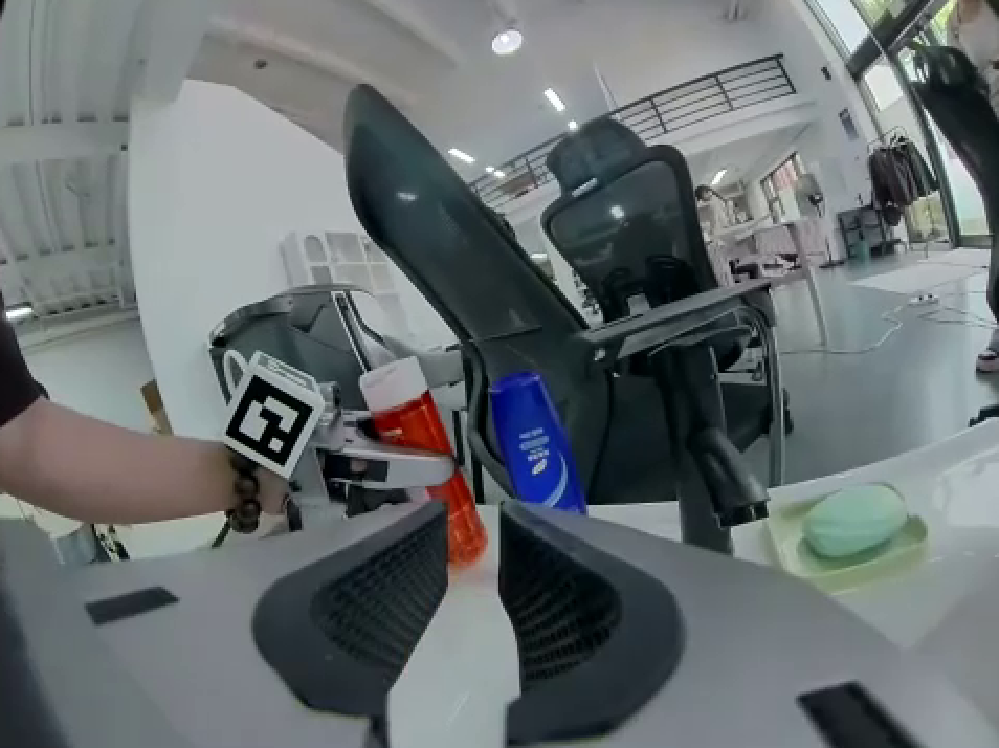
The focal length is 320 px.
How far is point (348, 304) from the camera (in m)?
1.280
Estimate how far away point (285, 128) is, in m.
2.508
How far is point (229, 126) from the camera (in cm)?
200.6
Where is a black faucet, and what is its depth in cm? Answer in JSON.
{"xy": [717, 434], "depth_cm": 16.2}
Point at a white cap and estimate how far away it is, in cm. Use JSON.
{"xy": [394, 384], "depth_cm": 25.6}
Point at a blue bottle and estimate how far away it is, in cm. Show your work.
Pixel: (537, 443)
Opposite edges: (501, 456), (567, 437)
Apparent size = √((567 − 501)² + (456 − 437)²) = 69 px
Physical size ≈ 5.3 cm
Depth = focal length × physical size / apparent size = 320 × 5.3 / 69 = 24.6 cm
